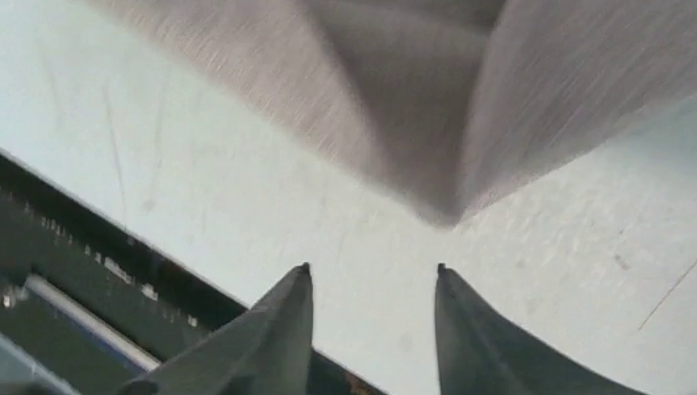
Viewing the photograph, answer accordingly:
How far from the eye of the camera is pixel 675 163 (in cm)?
17.6

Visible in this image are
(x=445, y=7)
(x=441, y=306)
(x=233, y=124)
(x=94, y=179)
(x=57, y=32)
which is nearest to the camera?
(x=441, y=306)

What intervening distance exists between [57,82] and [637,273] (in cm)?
28.1

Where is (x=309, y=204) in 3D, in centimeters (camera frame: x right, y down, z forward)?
(-1.6, 0.3, 24.8)

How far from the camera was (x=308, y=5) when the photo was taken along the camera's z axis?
0.679 ft

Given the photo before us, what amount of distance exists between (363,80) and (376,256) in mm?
76

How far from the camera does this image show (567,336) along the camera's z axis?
21.3 centimetres

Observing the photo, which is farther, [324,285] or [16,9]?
[16,9]

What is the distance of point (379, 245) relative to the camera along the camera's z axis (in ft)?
0.78

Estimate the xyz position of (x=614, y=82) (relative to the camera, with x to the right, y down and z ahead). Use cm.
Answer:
(7.6, -3.3, 15.8)

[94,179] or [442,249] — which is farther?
[94,179]

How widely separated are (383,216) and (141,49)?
5.28 inches

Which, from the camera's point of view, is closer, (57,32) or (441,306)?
(441,306)

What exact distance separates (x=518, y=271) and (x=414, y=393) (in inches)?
3.26

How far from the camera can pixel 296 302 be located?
0.384 ft

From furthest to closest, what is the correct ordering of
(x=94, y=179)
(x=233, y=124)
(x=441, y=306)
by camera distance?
(x=94, y=179) > (x=233, y=124) > (x=441, y=306)

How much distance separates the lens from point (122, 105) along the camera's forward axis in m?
0.28

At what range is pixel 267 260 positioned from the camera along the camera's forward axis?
0.886ft

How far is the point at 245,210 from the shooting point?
10.48 inches

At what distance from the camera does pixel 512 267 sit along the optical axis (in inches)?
8.42

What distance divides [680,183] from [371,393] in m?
0.17

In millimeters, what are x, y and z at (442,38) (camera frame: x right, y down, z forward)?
(31, -53, 188)

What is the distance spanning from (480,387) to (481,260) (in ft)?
0.47
